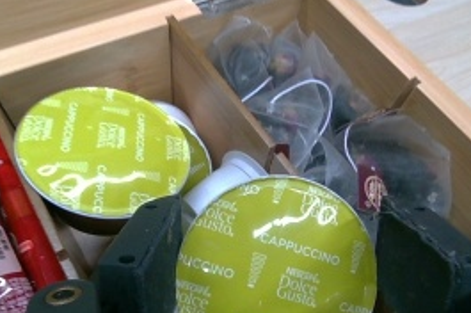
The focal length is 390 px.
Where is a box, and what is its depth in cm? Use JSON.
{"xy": [127, 41], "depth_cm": 14.6}
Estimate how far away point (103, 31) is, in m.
0.14
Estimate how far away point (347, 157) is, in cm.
14.6
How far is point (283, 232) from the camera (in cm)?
8.6
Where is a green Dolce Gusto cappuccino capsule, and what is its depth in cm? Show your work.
Location: (276, 269)
Opposite edges: (176, 280), (375, 280)
Span in the image = 375 − 176 = 199 px
Physical span ≈ 4.5 cm
Distance = focal length × physical span / span in the image = 390 × 4.5 / 199 = 8.8 cm
